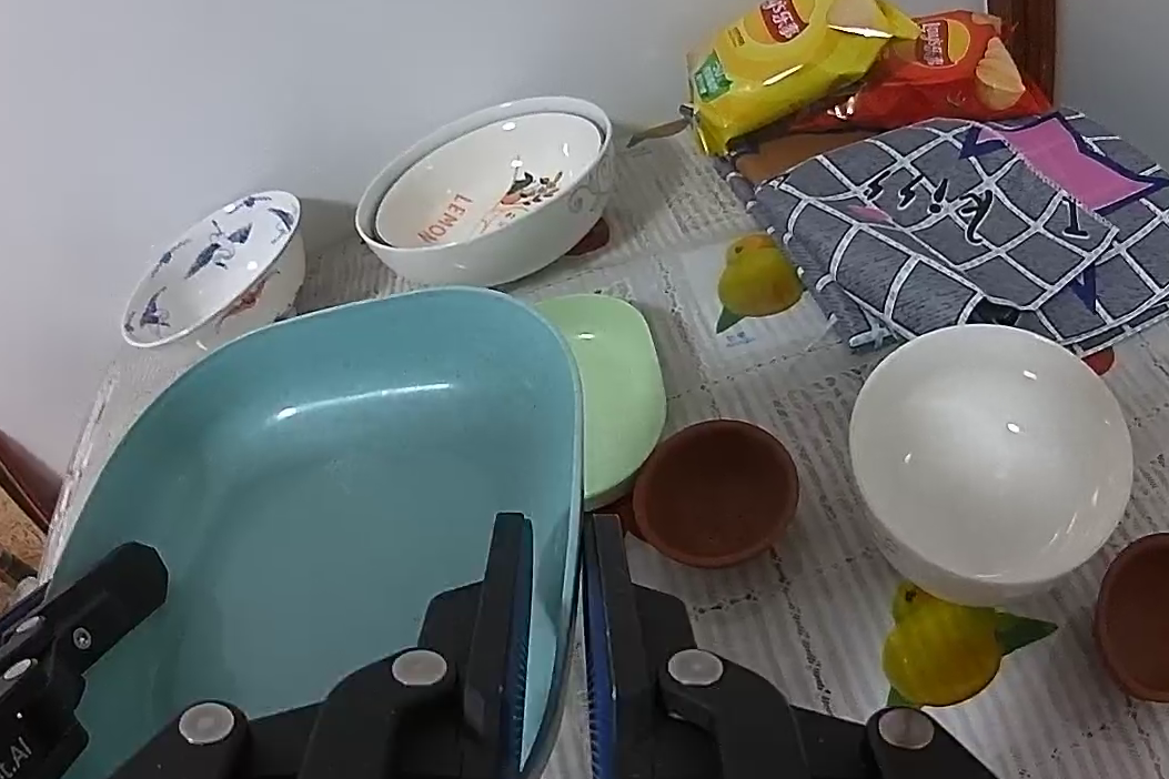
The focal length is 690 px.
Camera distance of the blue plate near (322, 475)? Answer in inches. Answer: About 6.9 inches
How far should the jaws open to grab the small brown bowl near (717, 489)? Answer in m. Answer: About 0.072 meters
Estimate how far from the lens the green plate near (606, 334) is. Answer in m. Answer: About 0.395 meters
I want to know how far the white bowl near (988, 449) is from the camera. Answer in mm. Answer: About 269 millimeters
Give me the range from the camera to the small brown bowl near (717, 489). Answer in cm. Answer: About 30.1 centimeters
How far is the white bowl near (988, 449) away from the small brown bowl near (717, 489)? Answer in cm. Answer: About 13.1 centimeters
